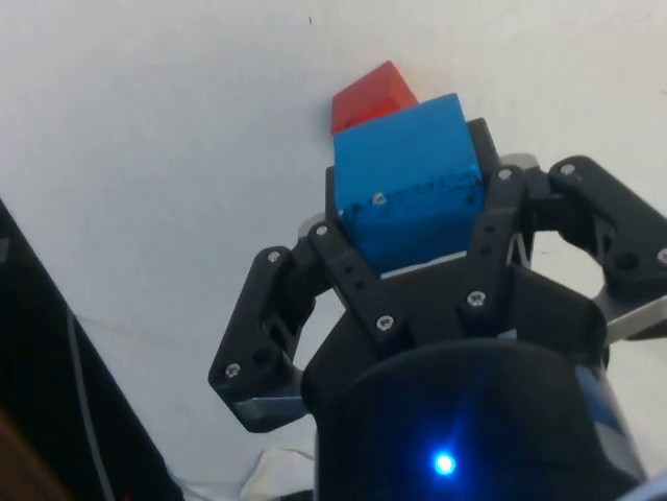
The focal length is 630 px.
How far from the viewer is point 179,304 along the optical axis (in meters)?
0.624

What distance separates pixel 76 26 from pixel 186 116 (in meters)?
0.094

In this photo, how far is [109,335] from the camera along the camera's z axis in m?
0.660

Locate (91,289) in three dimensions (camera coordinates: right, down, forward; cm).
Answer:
(-23.6, 2.7, 61.7)

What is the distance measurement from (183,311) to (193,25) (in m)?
0.290

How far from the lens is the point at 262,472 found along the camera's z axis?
2.609 feet

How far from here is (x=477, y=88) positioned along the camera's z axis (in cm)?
45.8

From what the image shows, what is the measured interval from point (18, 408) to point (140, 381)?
0.189 meters

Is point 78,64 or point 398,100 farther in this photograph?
point 78,64

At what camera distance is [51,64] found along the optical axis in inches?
18.29

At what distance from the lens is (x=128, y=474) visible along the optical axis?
33.74 inches

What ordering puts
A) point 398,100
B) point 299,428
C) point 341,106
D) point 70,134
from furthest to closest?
point 299,428 → point 70,134 → point 341,106 → point 398,100

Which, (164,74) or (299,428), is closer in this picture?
(164,74)

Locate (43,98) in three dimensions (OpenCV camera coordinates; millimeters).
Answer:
(-221, -123, 483)

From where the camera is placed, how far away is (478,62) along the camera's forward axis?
17.54 inches

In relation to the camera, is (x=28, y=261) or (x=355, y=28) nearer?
(x=355, y=28)

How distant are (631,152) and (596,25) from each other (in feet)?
0.360

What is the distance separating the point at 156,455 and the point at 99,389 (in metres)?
0.151

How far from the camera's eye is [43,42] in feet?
1.488

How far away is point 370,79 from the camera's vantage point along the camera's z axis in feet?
1.456

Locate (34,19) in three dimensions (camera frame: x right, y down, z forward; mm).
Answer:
(-208, -168, 443)

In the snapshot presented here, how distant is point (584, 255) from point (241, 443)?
461 mm

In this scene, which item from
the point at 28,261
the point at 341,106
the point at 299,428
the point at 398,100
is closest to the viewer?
the point at 398,100
